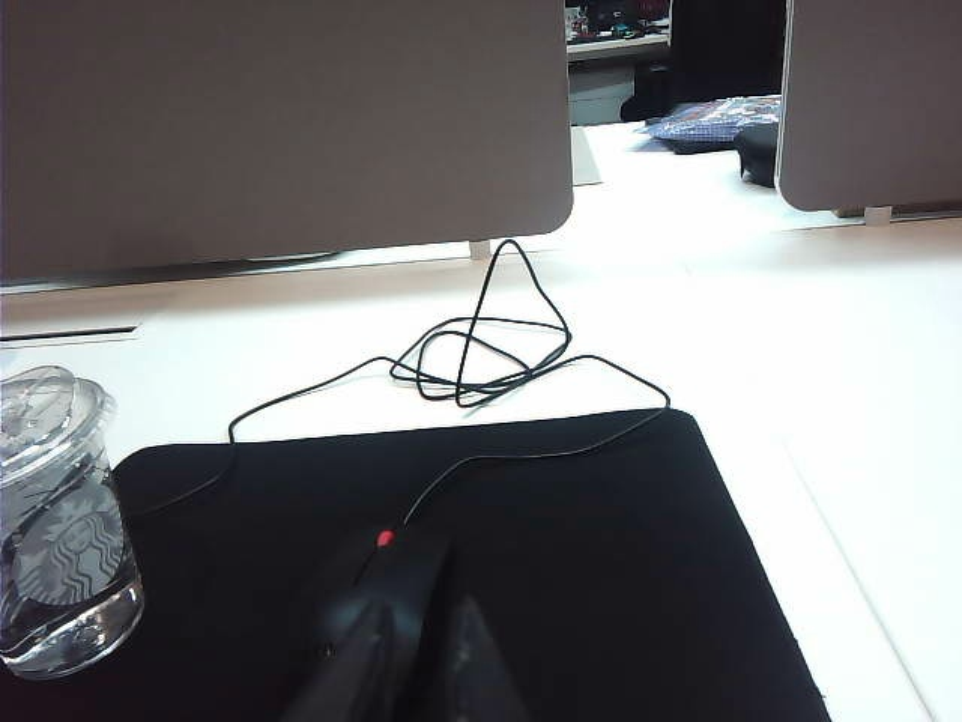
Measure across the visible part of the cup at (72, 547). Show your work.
Actual size ~ 12.6 cm
Endpoints: (72, 375), (72, 673)
Size in pixels = 673 - 375 = 298 px
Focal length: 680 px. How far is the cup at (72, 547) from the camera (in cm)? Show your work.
Depth = focal length * actual size / size in pixels = 680 * 12.6 / 298 = 28.8 cm
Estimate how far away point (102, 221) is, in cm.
73.6
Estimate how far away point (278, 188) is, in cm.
70.8
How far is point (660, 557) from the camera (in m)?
0.317
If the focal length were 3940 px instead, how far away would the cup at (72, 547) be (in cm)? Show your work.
Depth = focal length * actual size / size in pixels = 3940 * 12.6 / 298 = 166.6 cm
